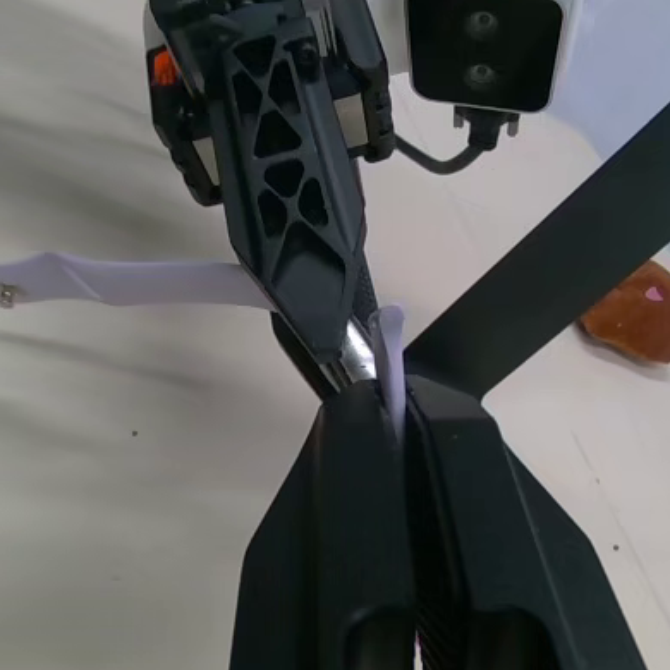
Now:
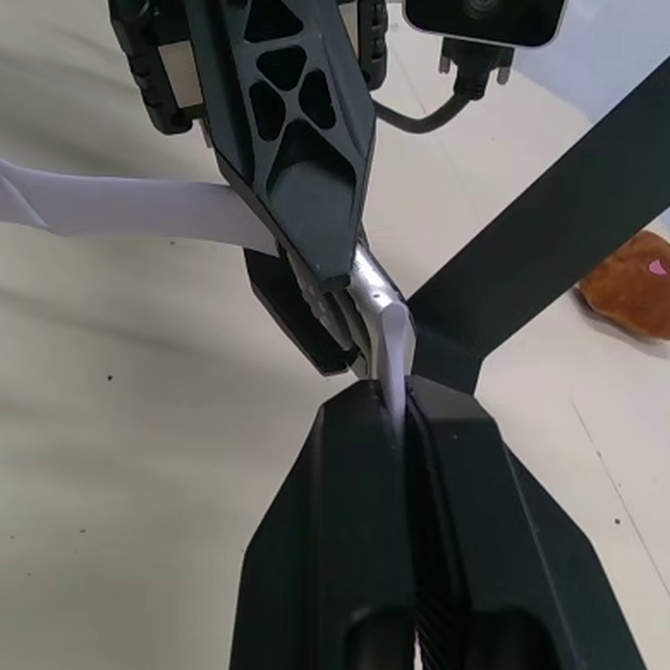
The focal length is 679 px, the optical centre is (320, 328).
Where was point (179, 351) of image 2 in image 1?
[211, 394]
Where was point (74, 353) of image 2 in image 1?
[119, 399]
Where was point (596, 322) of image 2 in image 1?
[596, 348]
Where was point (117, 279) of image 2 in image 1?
[154, 329]
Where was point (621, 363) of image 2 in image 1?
[621, 389]
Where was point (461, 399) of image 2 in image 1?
on the gripper
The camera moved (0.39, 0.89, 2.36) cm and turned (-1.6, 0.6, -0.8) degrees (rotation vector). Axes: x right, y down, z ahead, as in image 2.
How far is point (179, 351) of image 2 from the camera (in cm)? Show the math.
Match in image 1: (211, 394)
Lens distortion: small
Corrected for the turn = (211, 394) rotated by (1.6, -0.6, 0.8) degrees = (203, 373)
Shift in x = 203 - 179 = 24 px
Pixels from centre = 203 - 320 = -117 px
Depth = (focal length * move right - pixels from centre * move ahead) / shift = (679 * 0.39 - (-117) * 2.36) / 24 = (264.81 - (-276.12)) / 24 = 540.93 / 24 = 22.5 cm
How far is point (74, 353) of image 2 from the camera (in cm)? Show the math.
Match in image 1: (119, 399)
Lens distortion: small
Corrected for the turn = (119, 399) rotated by (1.6, -0.6, 0.8) degrees = (111, 377)
Shift in x = 111 - 74 = 37 px
Pixels from centre = 111 - 320 = -209 px
Depth = (focal length * move right - pixels from centre * move ahead) / shift = (679 * 0.39 - (-209) * 2.36) / 37 = (264.81 - (-493.24)) / 37 = 758.05 / 37 = 20.5 cm
